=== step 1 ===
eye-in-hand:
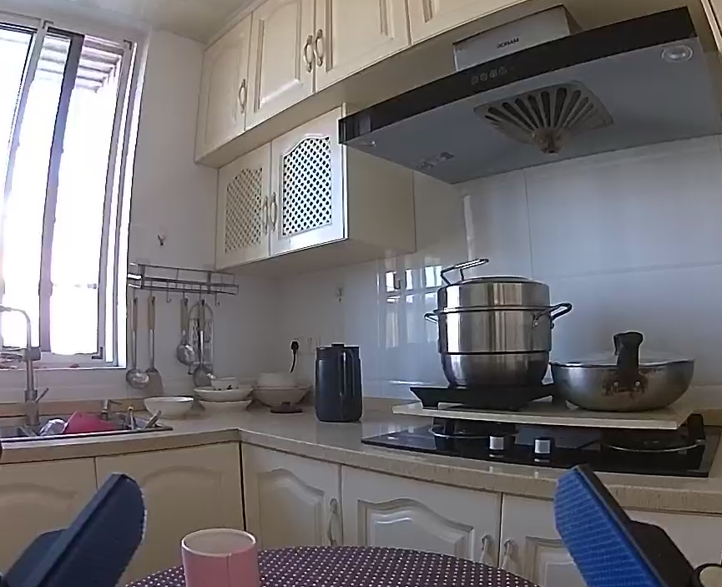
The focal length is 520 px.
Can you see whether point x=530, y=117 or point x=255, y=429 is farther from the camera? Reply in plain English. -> Point x=255, y=429.
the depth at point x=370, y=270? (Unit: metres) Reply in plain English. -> Estimated at 1.90 m.
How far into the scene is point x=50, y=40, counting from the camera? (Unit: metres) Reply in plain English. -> Looks like 1.63 m.
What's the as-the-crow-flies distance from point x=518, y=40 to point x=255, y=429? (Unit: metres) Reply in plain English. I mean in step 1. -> Looks like 1.22 m.
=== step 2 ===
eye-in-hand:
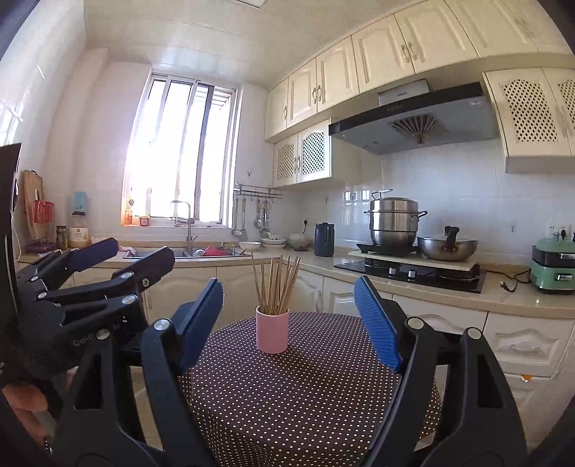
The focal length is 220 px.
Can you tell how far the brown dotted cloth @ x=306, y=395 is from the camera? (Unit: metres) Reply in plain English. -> The camera is 0.32 m from the brown dotted cloth @ x=306, y=395.
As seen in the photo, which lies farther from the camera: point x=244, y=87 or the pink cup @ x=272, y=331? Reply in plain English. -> Looks like point x=244, y=87.
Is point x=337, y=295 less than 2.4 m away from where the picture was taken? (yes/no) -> Yes.
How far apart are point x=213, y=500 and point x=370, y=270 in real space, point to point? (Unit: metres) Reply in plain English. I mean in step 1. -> ~0.99 m
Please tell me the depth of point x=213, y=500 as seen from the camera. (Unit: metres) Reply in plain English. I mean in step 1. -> Looks like 1.30 m.
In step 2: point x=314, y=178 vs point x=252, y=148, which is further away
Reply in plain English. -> Point x=252, y=148 lies farther out.
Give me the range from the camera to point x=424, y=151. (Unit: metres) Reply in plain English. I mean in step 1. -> The depth is 1.37 m.
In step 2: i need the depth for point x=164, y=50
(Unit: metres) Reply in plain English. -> Estimated at 1.19 m.
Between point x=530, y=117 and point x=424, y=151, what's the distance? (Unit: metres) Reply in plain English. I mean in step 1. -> The distance is about 0.32 m.
